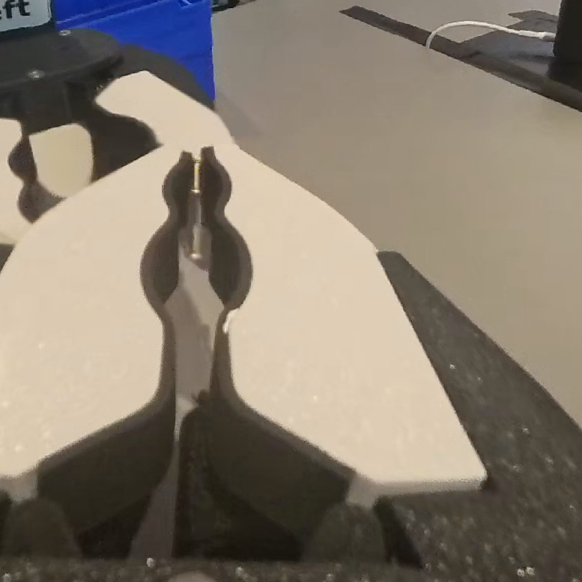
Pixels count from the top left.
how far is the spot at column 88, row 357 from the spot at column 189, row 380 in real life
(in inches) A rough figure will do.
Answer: My estimate is 9 in.
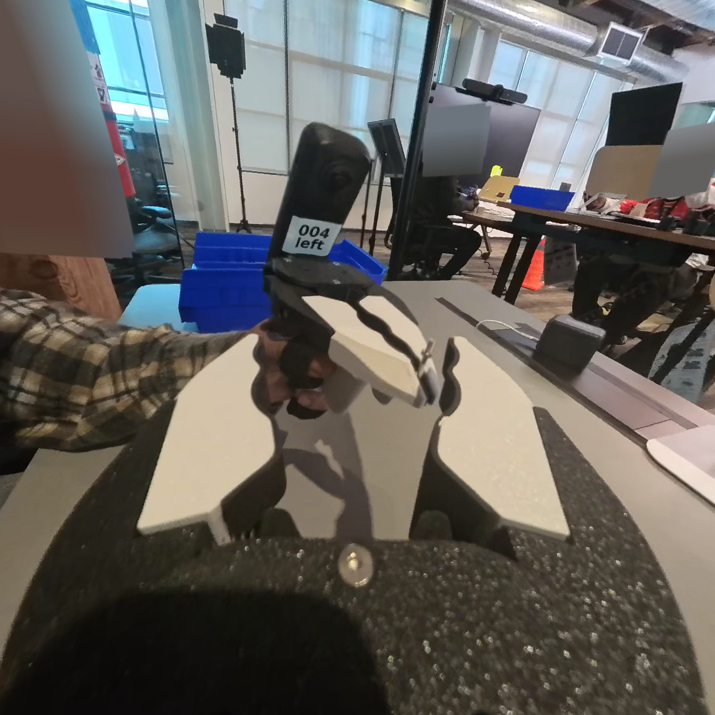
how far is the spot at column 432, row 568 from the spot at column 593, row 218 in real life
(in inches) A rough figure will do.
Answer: My estimate is 78 in.
